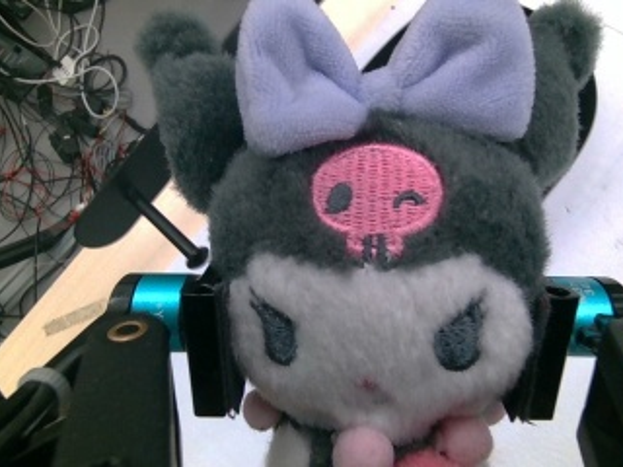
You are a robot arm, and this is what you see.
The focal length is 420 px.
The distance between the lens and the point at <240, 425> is 31.6 cm.
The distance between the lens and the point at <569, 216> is 28.8 cm.
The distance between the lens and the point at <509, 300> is 6.0 cm.
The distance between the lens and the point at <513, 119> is 6.4 cm.
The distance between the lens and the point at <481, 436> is 6.3 cm.
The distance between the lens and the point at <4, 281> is 116.1 cm.
